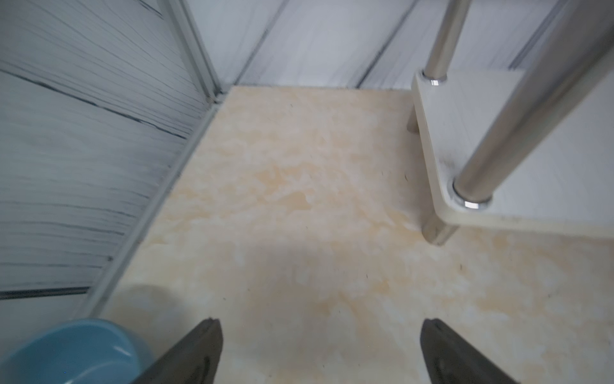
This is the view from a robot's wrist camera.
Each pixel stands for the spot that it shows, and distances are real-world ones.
The Euclidean distance from the spot at pixel (165, 239) to the spot at pixel (225, 257) measures 2.8 inches.
The distance from the camera to the spot at pixel (165, 239) is 8.7 inches.
Seen from the camera, the spot at pixel (339, 68) lies at a depth of 14.1 inches.
Of the spot at pixel (202, 356) and the spot at pixel (212, 272), the more distant from the viewpoint is the spot at pixel (212, 272).
The camera's distance to the spot at pixel (484, 57) comes out to 12.6 inches.
The depth at the spot at pixel (540, 365) is 6.1 inches.
